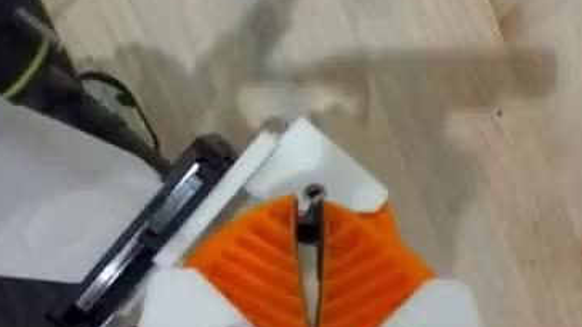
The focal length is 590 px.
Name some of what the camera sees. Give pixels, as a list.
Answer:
- small dark screw (310, 209)

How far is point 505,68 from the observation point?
401mm

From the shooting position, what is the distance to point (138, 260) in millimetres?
248

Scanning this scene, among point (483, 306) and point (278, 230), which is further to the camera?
point (483, 306)

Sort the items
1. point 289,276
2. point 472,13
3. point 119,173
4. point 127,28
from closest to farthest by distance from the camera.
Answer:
1. point 289,276
2. point 119,173
3. point 472,13
4. point 127,28

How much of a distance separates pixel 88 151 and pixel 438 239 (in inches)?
11.20

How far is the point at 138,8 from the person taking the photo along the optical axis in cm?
43.0

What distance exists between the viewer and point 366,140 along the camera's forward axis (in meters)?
0.421

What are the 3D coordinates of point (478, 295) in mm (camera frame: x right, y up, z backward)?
(139, -98, -428)

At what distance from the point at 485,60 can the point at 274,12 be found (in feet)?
0.488

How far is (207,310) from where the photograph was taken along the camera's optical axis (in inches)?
5.88

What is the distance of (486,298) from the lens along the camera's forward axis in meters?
0.427

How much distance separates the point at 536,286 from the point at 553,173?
84mm

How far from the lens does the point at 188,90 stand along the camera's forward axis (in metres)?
0.434

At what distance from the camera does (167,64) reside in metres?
0.433

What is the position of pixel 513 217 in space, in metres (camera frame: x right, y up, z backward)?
(0.160, -0.039, -0.415)

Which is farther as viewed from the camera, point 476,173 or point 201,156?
point 476,173

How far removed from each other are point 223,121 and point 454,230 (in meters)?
0.186
